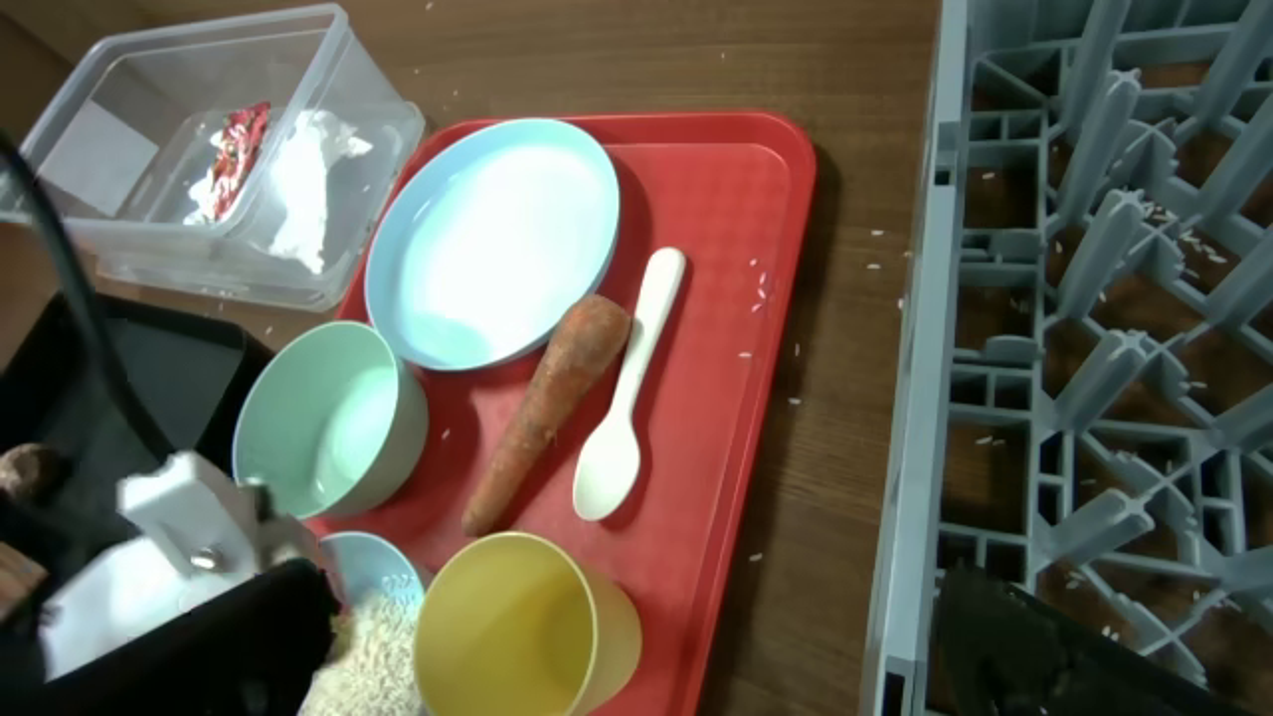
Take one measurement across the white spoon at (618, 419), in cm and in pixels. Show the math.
Real size ≈ 15.7 cm
Opposite edges: (594, 520), (662, 246)
Size in the image = √((662 − 594)² + (520 − 246)²) = 282 px
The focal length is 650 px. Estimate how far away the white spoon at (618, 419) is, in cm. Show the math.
Depth = focal length × real size ÷ size in the image = 650 × 15.7 ÷ 282 = 36.2 cm
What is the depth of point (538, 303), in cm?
39.5
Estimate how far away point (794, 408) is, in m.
0.32
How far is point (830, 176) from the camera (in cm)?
36.5
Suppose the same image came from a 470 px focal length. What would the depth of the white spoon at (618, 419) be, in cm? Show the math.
Depth = focal length × real size ÷ size in the image = 470 × 15.7 ÷ 282 = 26.2 cm
